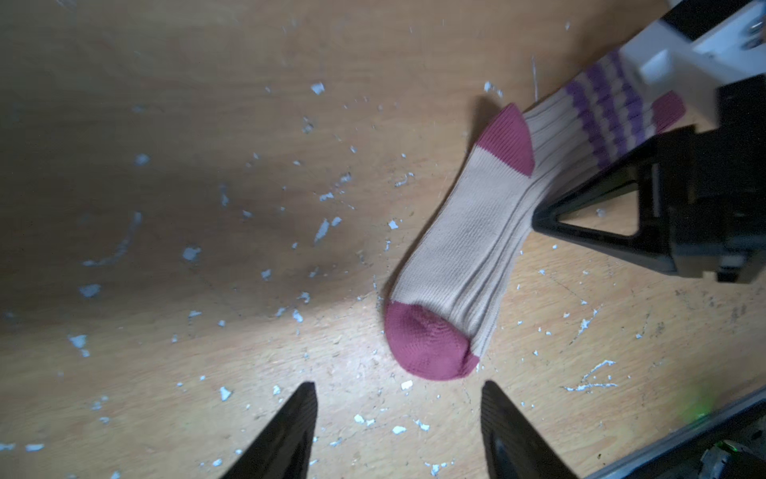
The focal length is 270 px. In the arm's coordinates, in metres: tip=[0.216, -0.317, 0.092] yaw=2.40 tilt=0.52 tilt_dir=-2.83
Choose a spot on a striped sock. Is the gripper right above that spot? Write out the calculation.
Striped sock: at (469, 249)
Going straight down, the gripper lands at: (353, 320)
Gap right in the picture: about 0.081 m
Gap up in the picture: about 0.042 m
Picture right, in the arm's axes = (cos(yaw), sin(yaw)) = (cos(2.40), sin(2.40)) = (-0.737, 0.675)
Picture up, in the arm's axes = (-sin(yaw), cos(yaw)) = (-0.675, -0.737)
Move = gap right * picture right + gap up * picture up = 0.081 * (-0.737, 0.675) + 0.042 * (-0.675, -0.737) = (-0.088, 0.024) m
New position = tip + move = (0.216, -0.317) + (-0.088, 0.024) = (0.128, -0.293) m
Distance to move = sqrt((-0.088)^2 + 0.024^2) = 0.091 m
Lined up (within 0.02 m)? 0.091 >= 0.02, so no
